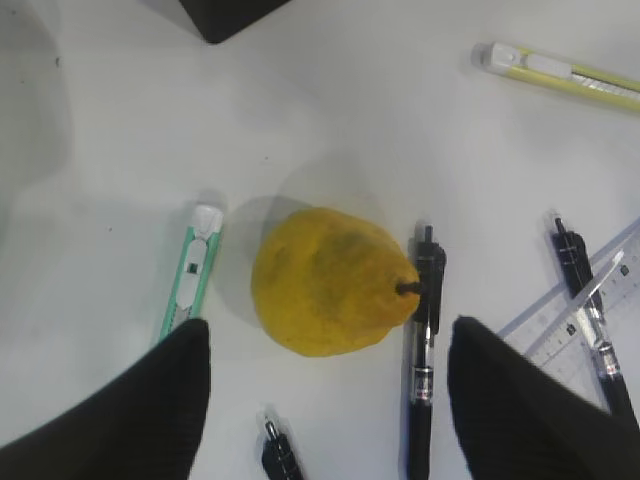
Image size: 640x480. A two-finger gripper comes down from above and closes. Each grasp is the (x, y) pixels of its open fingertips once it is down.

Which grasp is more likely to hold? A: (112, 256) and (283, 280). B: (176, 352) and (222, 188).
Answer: B

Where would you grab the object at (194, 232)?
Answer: [[179, 343], [204, 192]]

